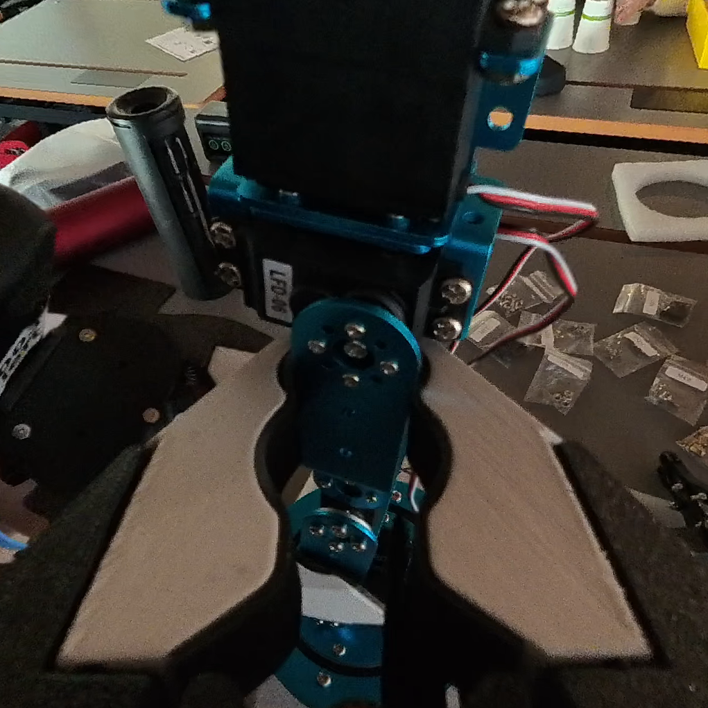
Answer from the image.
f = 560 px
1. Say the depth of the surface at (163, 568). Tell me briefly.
Around 7.1 centimeters.
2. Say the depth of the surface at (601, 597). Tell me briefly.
Around 6.7 centimeters.
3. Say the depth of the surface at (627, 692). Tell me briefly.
Around 5.7 centimeters.
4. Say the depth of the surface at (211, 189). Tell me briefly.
Around 10.4 centimeters.
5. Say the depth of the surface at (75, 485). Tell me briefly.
Around 19.2 centimeters.
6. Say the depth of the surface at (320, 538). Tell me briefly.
Around 16.3 centimeters.
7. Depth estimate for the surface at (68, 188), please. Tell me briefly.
That's 64.3 centimeters.
